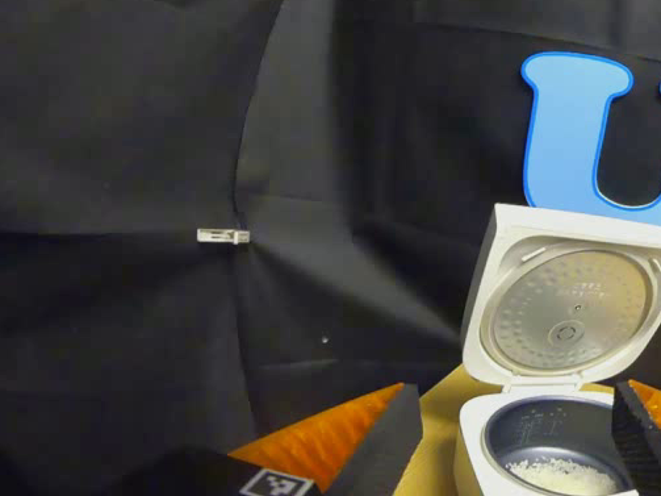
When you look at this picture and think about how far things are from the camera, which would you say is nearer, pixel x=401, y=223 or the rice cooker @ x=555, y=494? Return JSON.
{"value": "rice cooker @ x=555, y=494"}

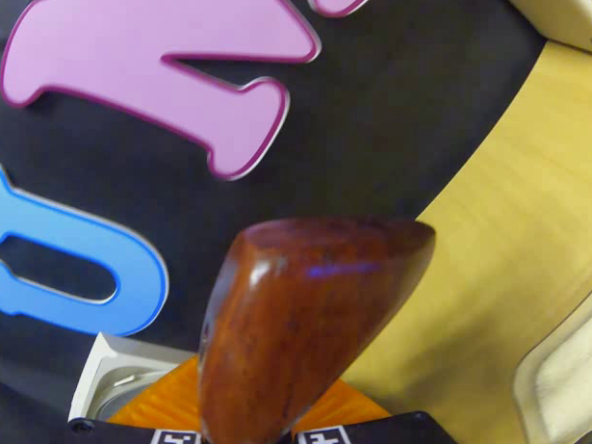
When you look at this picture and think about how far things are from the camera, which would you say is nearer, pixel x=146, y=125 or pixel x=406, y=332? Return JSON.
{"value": "pixel x=146, y=125"}

